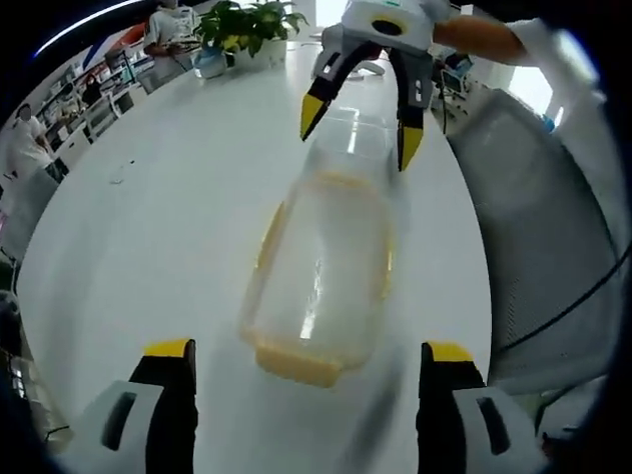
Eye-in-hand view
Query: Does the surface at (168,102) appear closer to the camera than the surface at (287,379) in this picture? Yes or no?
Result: no
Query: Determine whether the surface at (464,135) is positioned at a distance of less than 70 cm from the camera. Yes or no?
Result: yes
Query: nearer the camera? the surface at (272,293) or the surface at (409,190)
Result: the surface at (272,293)
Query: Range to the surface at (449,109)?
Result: about 246 cm
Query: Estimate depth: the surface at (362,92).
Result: about 42 cm
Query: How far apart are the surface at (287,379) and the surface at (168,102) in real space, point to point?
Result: about 80 cm
